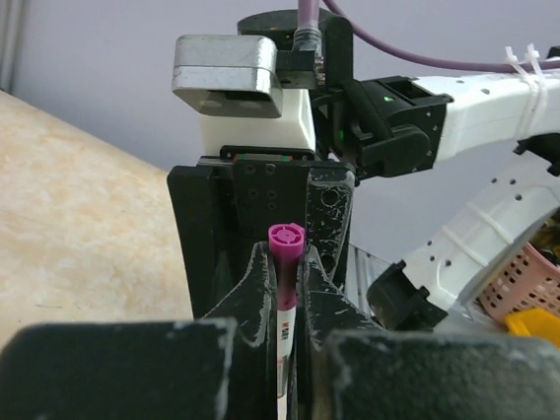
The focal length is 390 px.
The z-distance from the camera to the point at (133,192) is 24.7 in.
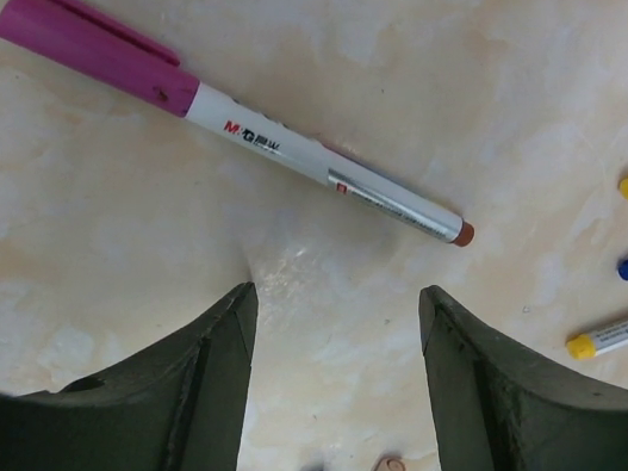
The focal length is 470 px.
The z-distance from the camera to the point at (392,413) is 7.9 in.
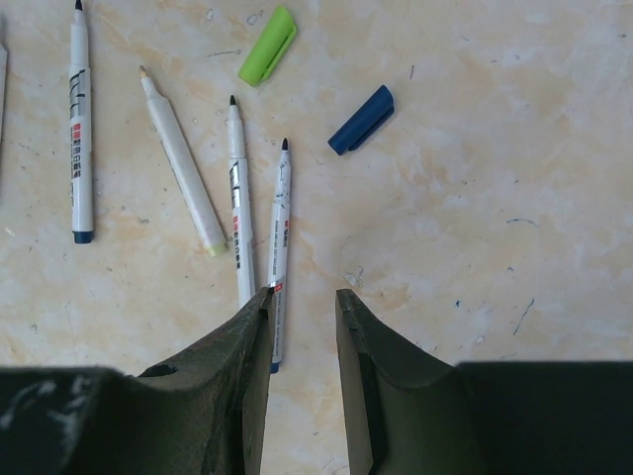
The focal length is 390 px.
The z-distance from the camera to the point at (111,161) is 8.9 in.
